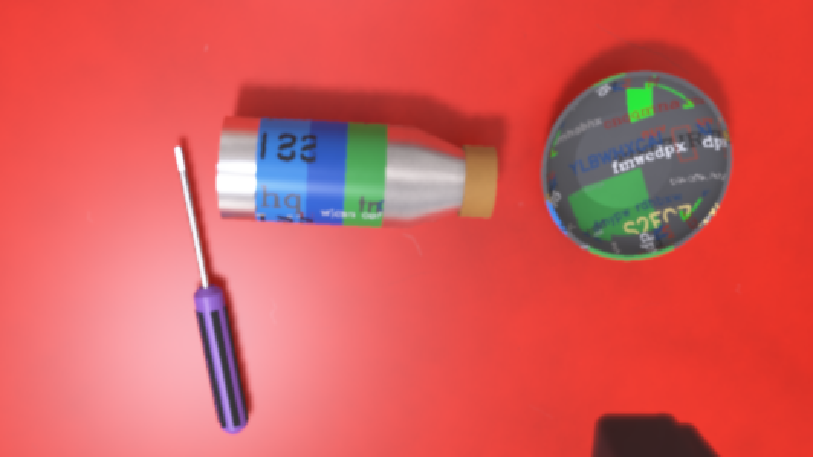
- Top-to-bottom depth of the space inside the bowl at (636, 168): 20 millimetres
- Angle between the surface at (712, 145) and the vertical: 33°
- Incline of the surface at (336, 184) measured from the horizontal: 0°
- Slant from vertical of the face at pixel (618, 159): 90°
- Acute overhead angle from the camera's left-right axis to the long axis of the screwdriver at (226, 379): 82°
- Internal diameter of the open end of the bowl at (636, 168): 76 millimetres
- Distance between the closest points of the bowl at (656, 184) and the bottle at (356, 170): 20 millimetres
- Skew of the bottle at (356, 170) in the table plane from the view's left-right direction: 4°
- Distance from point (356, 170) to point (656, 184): 139 millimetres
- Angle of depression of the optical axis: 76°
